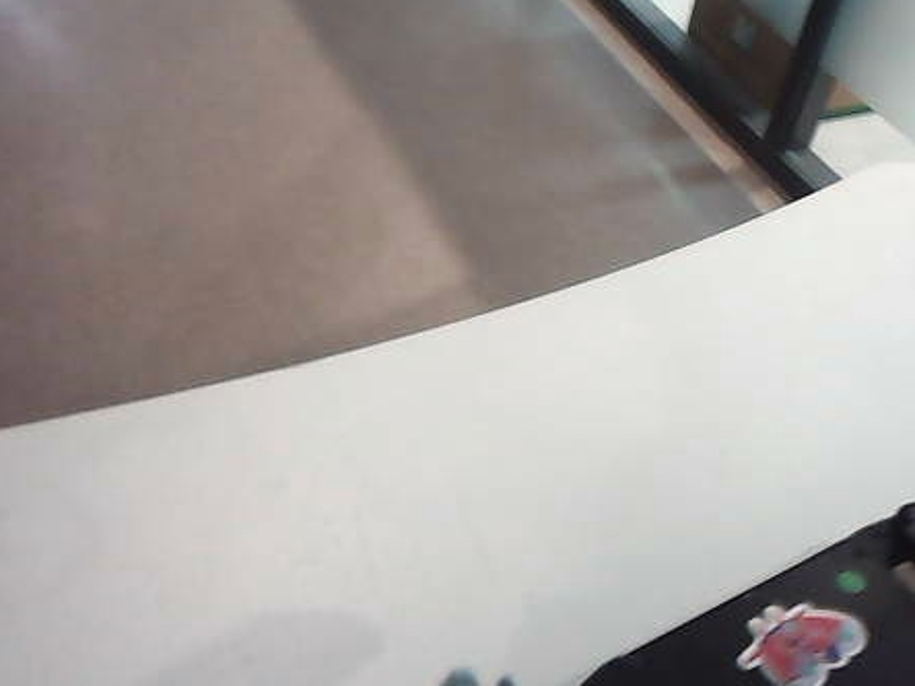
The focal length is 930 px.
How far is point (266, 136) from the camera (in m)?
1.858
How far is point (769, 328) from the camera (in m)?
0.509
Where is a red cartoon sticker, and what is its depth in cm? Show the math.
Pixel: (798, 643)
Edge pixels: (750, 631), (847, 661)
Size in pixels = √((847 − 750)² + (661 − 631)²) = 102 px
Real size ≈ 3.6 cm
Distance = focal length × real size ÷ size in pixels = 930 × 3.6 ÷ 102 = 32.8 cm
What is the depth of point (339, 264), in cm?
163.5
